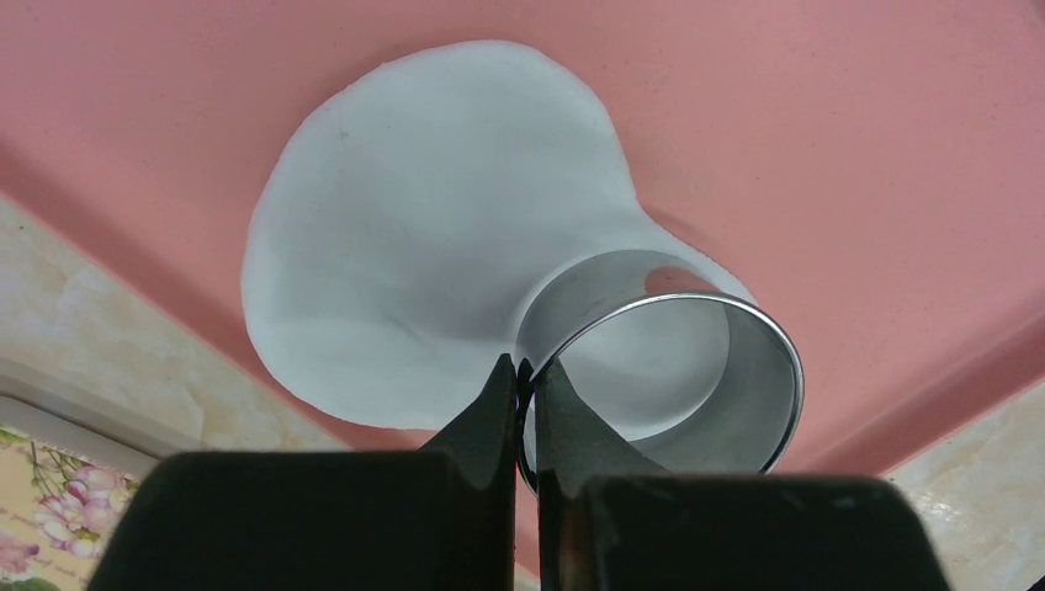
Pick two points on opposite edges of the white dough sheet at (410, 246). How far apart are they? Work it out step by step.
True size ≈ 11.2 cm
Edge pixels: (245, 315), (624, 158)
Size in the image = sqrt((624 - 245)^2 + (315 - 158)^2) = 410 px
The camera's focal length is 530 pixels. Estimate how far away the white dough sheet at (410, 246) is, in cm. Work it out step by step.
Distance = focal length * true size / size in the image = 530 * 11.2 / 410 = 14.5 cm
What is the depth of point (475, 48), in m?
0.127
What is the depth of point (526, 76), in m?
0.129
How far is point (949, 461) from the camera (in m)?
0.179
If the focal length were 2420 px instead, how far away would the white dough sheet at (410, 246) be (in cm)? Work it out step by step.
Distance = focal length * true size / size in the image = 2420 * 11.2 / 410 = 66.1 cm
